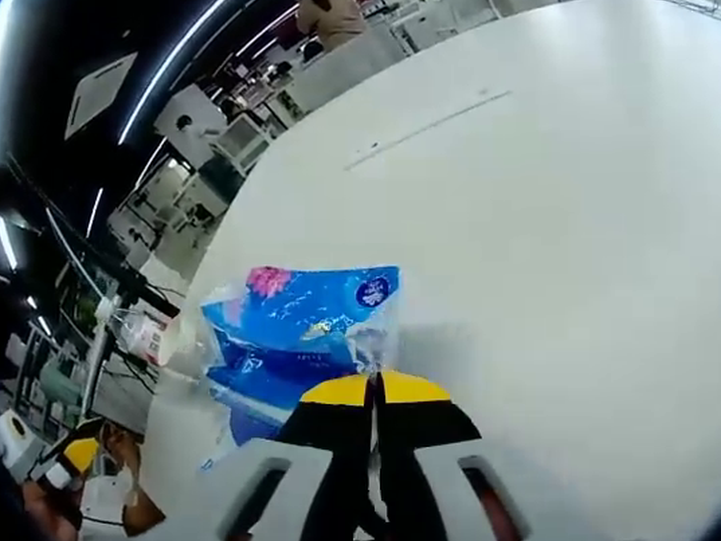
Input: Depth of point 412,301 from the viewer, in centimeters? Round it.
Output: 22 cm
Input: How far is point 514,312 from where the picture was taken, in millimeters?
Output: 168 mm
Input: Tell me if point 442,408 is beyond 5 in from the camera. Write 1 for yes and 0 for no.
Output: 0
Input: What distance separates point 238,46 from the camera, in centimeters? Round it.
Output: 395 cm
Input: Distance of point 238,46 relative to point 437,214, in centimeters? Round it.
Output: 623 cm
